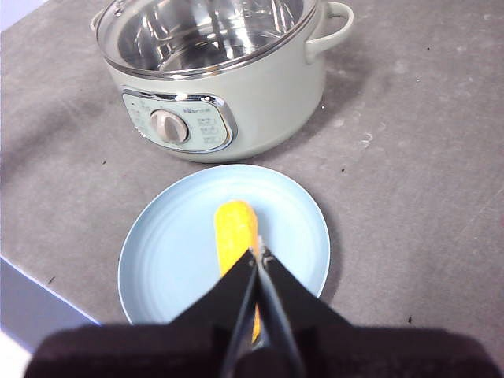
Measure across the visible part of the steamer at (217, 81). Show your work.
True size ~ 22.3 cm
Edge pixels: (113, 81), (324, 81)
Size in the image = 324 - 113 = 211 px
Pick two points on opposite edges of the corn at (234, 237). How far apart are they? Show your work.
True size ~ 4.0 cm
Edge pixels: (215, 239), (258, 235)
Size in the image = sqrt((258 - 215)**2 + (239 - 235)**2) = 43 px
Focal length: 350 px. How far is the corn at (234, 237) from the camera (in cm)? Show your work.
Distance from the camera = focal length * true size / size in the image = 350 * 4.0 / 43 = 32.6 cm
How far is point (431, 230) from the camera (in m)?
0.34
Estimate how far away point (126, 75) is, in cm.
33.8
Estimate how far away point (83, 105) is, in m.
0.54
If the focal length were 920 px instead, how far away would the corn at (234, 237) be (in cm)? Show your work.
Distance from the camera = focal length * true size / size in the image = 920 * 4.0 / 43 = 85.6 cm
